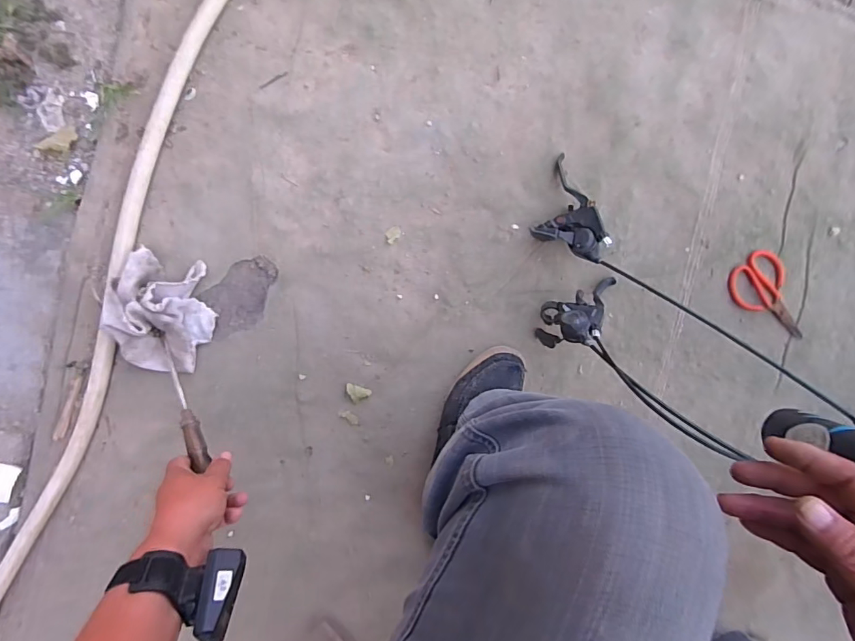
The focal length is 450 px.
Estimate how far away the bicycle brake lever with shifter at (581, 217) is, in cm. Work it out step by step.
Edges: (564, 153), (533, 237)
True size: about 12.4 cm
Size in the image = sqrt((564 - 533)^2 + (237 - 153)^2) = 90 px
Distance from the camera = focal length * true size / size in the image = 450 * 12.4 / 90 = 62.0 cm
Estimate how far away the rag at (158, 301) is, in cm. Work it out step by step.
Edges: (145, 246), (145, 369)
True size: about 15.9 cm
Size in the image = 369 - 246 = 123 px
Distance from the camera = focal length * true size / size in the image = 450 * 15.9 / 123 = 58.2 cm
